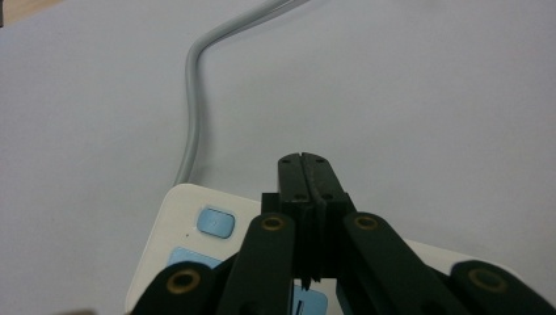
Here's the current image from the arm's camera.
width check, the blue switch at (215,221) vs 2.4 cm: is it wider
nope
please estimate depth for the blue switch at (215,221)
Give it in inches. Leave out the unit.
5.4
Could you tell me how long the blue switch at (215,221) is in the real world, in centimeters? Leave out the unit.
1.8
